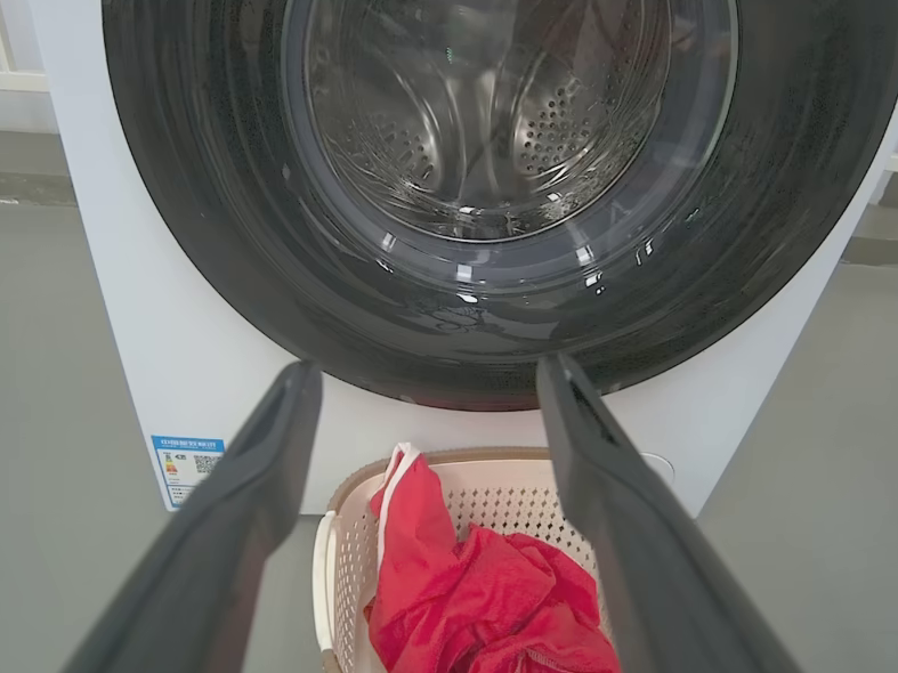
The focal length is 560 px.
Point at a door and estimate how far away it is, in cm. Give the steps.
Location: (800, 162)
Edge pixels: (129, 143), (879, 143)
Size in pixels = 879 - 129 = 750 px
True size: about 45.2 cm
Distance from the camera = focal length * true size / size in pixels = 560 * 45.2 / 750 = 33.7 cm
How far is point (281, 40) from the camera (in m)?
0.325
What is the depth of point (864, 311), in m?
1.018
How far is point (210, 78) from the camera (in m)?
0.313
